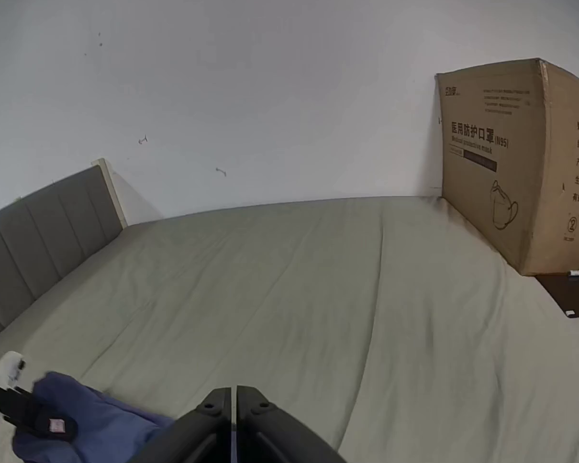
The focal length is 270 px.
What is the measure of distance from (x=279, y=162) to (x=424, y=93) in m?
0.665

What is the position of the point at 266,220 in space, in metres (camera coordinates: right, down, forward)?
(-0.079, -0.039, 0.967)

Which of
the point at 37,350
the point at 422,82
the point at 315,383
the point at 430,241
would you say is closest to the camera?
the point at 315,383

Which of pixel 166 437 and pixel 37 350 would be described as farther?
pixel 37 350

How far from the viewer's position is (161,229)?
1063 mm

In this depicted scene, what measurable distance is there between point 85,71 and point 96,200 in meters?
0.683

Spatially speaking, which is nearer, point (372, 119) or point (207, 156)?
point (372, 119)

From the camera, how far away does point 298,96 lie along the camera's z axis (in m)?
0.996

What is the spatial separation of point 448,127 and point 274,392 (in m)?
1.078

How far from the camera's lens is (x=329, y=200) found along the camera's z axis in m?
1.095

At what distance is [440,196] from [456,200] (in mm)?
149

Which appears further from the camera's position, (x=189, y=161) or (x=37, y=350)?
(x=189, y=161)

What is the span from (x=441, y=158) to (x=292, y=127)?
2.055ft

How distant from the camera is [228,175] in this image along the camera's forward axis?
1144 millimetres

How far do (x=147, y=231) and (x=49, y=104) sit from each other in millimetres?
1002

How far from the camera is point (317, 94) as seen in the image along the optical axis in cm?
98.9

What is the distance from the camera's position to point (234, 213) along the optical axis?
1.095 metres

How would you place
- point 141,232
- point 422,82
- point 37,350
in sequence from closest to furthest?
point 37,350
point 422,82
point 141,232

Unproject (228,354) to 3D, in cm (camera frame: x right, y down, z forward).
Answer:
(-9.7, 20.2, 40.5)

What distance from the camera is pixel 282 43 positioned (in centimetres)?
91.2

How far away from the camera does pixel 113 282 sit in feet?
2.249

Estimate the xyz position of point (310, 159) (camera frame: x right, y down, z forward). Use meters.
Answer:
(0.092, -0.290, 1.094)

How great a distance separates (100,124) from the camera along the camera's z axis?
1060mm
